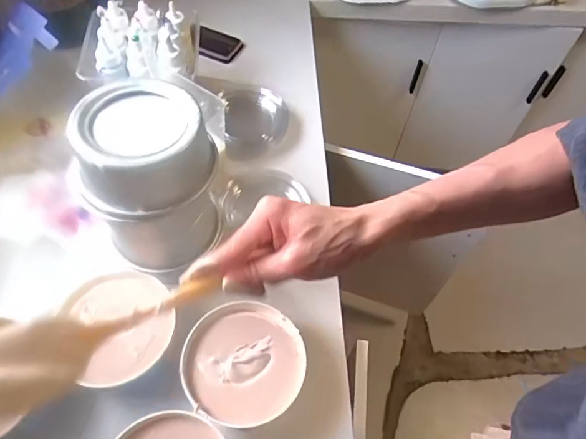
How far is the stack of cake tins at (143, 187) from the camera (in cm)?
57.5
